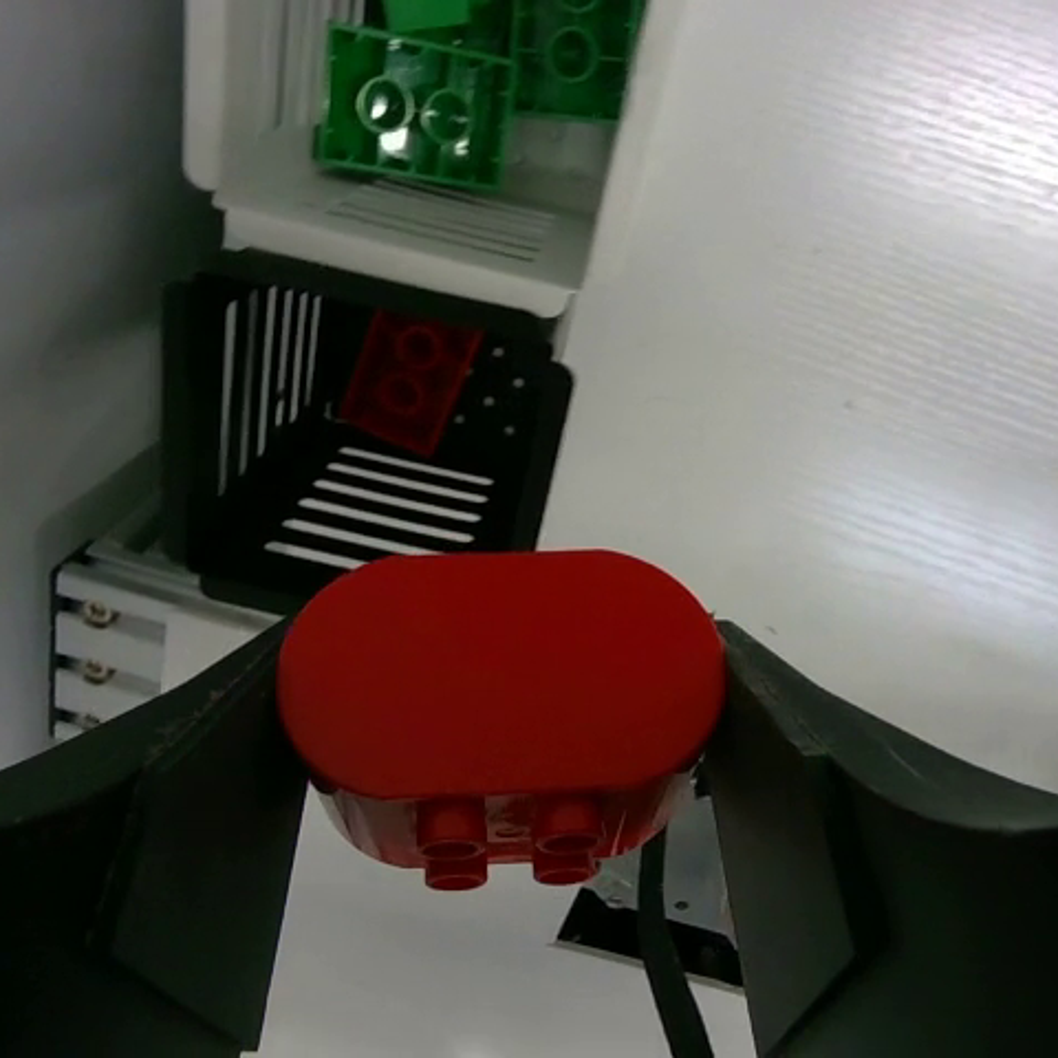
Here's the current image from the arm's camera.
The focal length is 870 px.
Can the hand, opened 40 millimetres, get around the red oval brick at (497, 673)? Answer yes or no.
No.
How far is it from the flat red brick at (413, 375) over to the red oval brick at (497, 673), in millimeters?
165 millimetres.
How far into the scene is the flat red brick at (413, 375), counting from the camera, in millimeters?
264 millimetres.
What's the camera depth reading for the red oval brick at (497, 673), in millimeters?
116 millimetres.
